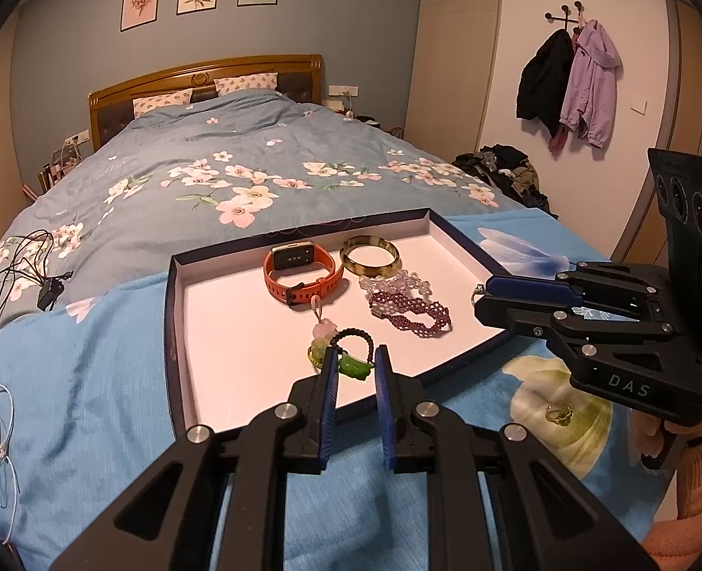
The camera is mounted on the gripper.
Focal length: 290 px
> Work out how far the spot at pixel <184, 134> is from the camera's viewpoint.
Looking through the camera, the spot at pixel <184, 134> is about 0.957 meters away.
> Which of the spot at pixel <400, 107> or the spot at pixel <406, 394> is the shorter distance from the camera?
Comparing the spot at pixel <400, 107> and the spot at pixel <406, 394>, the smaller distance from the camera belongs to the spot at pixel <406, 394>.
> Can you tell how far the spot at pixel <288, 177> is from the camera?
The z-distance from the camera to the spot at pixel <288, 177> is 0.710 meters.
> is the spot at pixel <500, 169> further away than 0.9 meters from cam
(Y/N)
Y.
> Which has the lower depth value, the spot at pixel <466, 121> or the spot at pixel <550, 479>?
Of the spot at pixel <466, 121> and the spot at pixel <550, 479>, the one in front from the camera's view is the spot at pixel <550, 479>.
